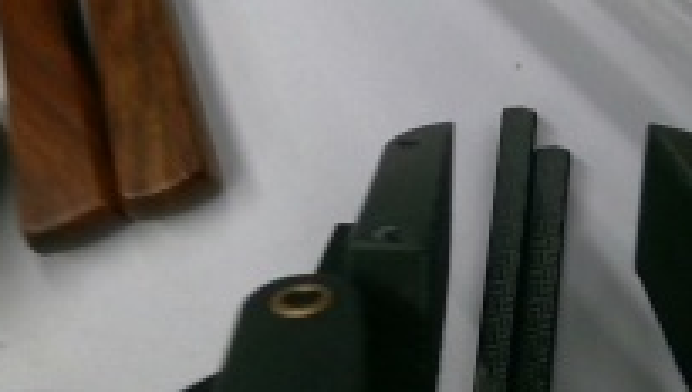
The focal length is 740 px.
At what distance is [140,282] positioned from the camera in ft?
0.437

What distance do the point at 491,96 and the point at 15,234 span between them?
0.288 feet

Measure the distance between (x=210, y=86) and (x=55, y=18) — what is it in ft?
0.103

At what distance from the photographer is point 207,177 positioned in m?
0.127

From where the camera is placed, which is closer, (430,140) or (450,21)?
(430,140)

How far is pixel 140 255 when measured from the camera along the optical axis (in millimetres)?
135

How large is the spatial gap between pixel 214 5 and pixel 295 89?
28 mm

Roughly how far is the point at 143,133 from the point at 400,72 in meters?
0.045

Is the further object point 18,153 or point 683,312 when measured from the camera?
point 18,153

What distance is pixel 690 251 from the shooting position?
0.244 ft

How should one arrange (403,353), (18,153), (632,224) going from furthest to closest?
(18,153) > (632,224) > (403,353)

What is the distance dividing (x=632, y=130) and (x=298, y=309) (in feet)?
0.256

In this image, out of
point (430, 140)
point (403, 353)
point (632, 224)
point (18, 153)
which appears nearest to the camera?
point (403, 353)

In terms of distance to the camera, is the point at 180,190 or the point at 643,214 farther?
the point at 180,190

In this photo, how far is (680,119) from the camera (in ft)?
0.392

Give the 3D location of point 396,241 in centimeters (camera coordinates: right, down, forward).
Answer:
(0.5, 0.4, 7.2)

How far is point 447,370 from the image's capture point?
0.116m

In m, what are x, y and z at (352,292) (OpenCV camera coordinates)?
(0.001, 0.009, 0.069)

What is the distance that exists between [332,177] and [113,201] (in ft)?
0.118

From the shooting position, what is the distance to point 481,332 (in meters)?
0.114

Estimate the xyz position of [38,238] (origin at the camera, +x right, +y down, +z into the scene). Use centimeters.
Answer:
(-4.9, 0.6, 13.0)

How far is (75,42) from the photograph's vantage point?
0.474ft

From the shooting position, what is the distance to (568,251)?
0.382ft
